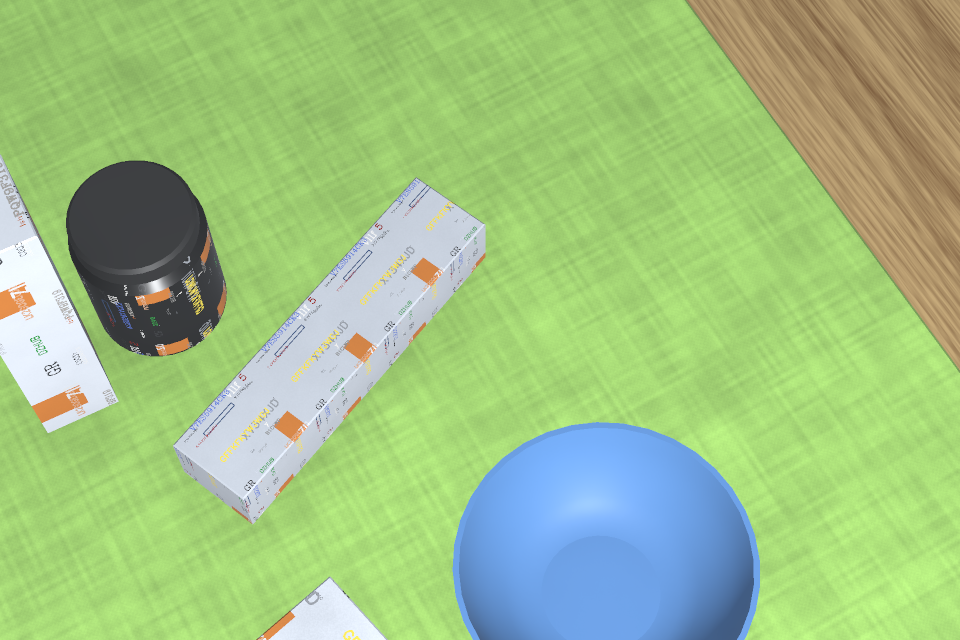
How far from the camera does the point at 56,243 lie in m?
0.998

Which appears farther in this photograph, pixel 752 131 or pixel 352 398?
pixel 752 131

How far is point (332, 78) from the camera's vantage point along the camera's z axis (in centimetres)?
104.2

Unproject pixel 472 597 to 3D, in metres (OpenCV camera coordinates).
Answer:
(-0.004, 0.135, 0.874)

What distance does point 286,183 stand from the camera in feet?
3.324

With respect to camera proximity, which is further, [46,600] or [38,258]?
[46,600]

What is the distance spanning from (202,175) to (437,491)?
233mm

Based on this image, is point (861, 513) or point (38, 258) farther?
point (861, 513)

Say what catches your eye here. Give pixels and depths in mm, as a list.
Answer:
- box (332, 350): 925 mm

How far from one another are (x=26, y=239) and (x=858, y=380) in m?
0.443

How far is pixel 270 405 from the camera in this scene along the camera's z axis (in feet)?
2.994

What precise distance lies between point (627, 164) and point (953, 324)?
0.905 m

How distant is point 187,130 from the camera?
1028mm

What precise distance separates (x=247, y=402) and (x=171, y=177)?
0.394ft

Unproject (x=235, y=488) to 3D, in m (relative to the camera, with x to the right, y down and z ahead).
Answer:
(-0.122, 0.084, 0.894)

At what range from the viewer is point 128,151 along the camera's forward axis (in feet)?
3.354

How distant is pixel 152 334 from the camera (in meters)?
0.936

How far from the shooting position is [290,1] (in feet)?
3.496
